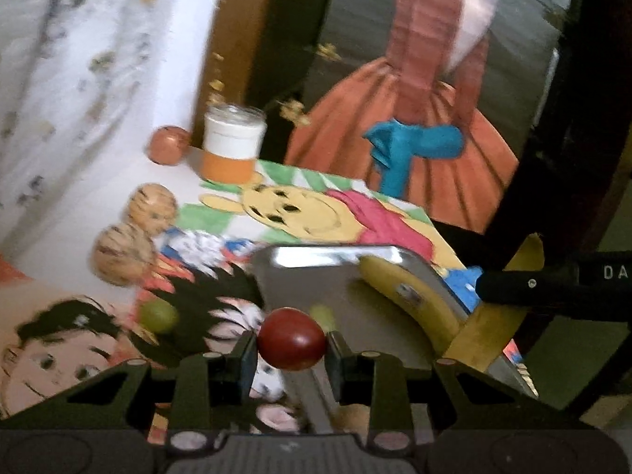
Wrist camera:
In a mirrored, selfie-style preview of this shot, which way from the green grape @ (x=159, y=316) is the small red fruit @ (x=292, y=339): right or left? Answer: left
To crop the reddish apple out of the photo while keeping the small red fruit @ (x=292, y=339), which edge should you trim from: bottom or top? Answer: top
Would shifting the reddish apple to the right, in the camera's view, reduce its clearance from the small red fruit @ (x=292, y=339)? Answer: yes
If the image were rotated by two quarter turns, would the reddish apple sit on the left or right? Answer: right
